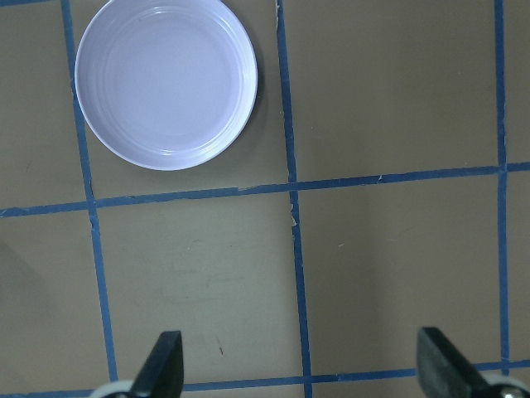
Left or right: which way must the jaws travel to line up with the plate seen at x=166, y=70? left
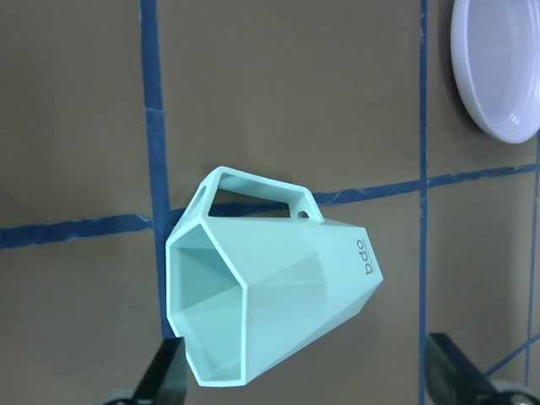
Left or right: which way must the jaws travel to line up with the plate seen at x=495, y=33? right
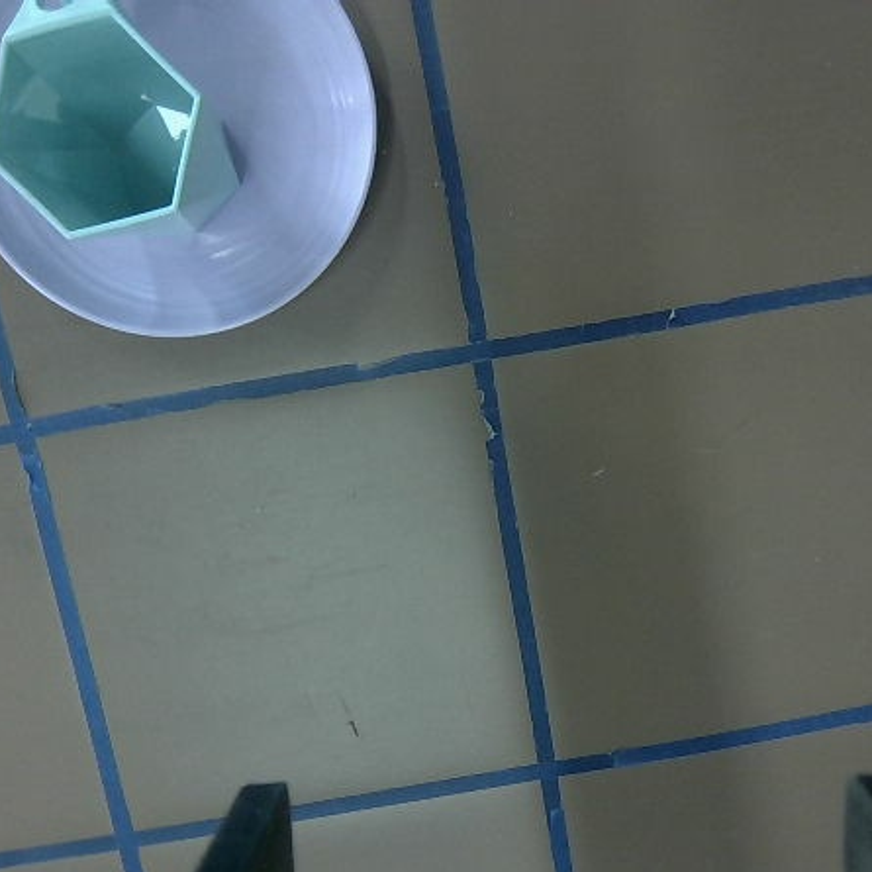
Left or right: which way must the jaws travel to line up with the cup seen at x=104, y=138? left
